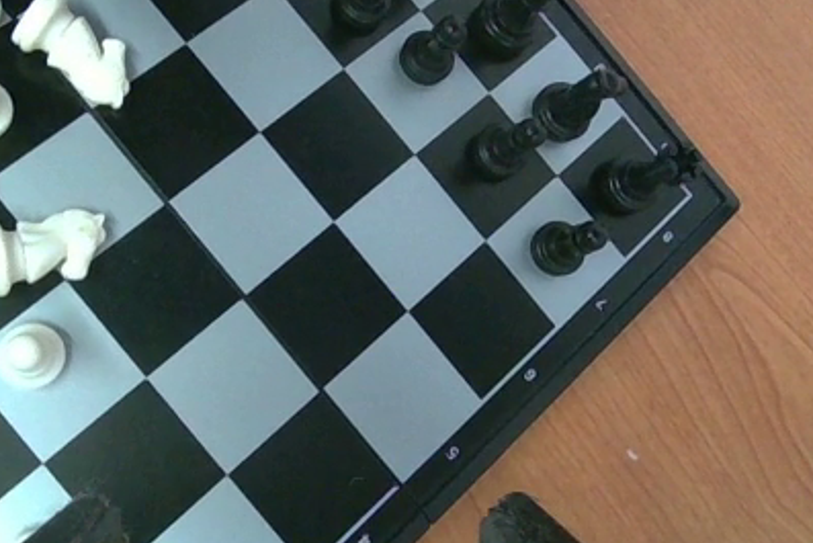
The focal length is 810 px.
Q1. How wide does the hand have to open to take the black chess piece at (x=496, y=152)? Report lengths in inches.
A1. 0.6

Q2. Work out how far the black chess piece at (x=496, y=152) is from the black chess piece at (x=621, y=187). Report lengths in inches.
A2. 1.6

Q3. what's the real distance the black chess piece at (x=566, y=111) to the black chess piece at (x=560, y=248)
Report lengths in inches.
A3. 1.6

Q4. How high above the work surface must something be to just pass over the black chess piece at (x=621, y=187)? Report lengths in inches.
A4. 1.7

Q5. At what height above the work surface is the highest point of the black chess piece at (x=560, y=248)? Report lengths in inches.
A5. 1.5

